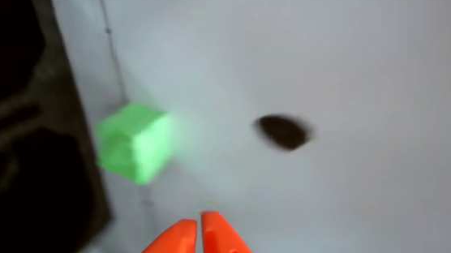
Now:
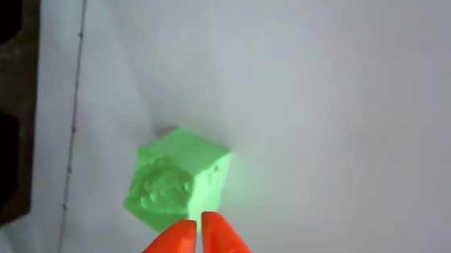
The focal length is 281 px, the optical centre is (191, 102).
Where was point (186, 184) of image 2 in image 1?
moved
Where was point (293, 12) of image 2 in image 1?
out of view
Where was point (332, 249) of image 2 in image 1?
out of view
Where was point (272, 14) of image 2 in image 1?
out of view
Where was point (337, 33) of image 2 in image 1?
out of view
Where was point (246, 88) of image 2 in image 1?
out of view
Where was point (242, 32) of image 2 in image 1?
out of view
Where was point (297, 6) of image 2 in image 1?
out of view
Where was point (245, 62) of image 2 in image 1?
out of view
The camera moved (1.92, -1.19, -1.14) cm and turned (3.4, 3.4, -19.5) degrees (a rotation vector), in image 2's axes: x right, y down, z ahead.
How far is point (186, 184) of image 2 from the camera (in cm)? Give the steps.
In image 1: it moved, so can't triangulate
Depth by eye ≈ 9.7 cm
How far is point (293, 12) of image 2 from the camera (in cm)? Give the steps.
In image 1: out of view, so can't triangulate
Depth by eye ≈ 8.5 cm
